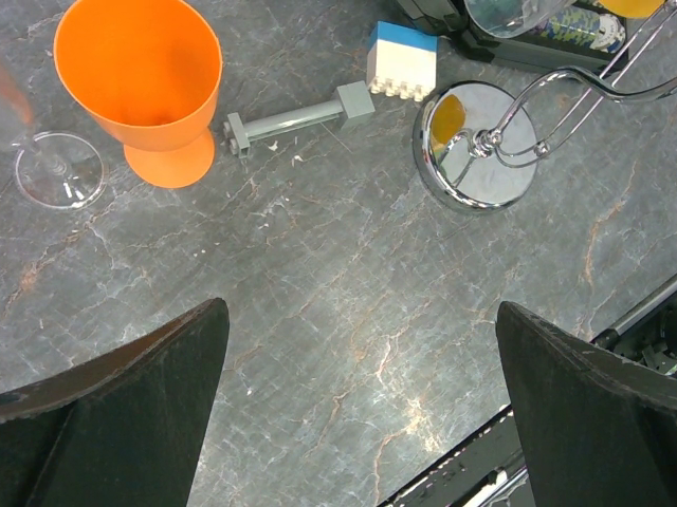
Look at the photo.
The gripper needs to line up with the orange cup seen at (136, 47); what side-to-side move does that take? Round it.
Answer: Left 14 cm
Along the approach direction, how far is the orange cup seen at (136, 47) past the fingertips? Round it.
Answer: 20 cm
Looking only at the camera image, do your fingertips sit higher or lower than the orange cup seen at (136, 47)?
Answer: Lower
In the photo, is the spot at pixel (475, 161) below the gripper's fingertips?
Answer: No
